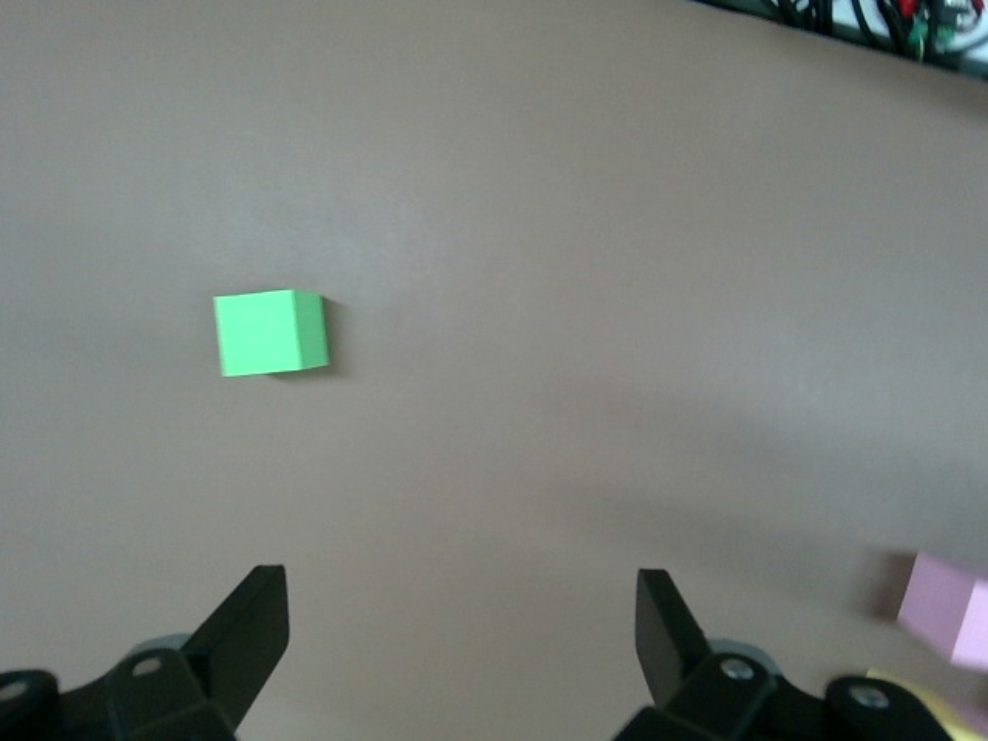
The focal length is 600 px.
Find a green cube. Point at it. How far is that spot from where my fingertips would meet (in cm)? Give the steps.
Where the fingertips would meet: pixel (461, 603), depth ≈ 16.4 cm
Green cube: pixel (272, 332), depth ≈ 44.5 cm
Forward = object depth − fingertip depth = 44.5 − 16.4 = 28.1 cm
Right of the fingertips ≈ -15.8 cm
Down from the fingertips ≈ -9.5 cm
Straight-line distance = √(forward² + right² + down²) = √(28.1² + (-15.8)² + (-9.5)²) = 33.6 cm
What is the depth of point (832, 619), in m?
0.505
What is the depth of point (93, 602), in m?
0.531
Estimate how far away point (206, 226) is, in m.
0.501
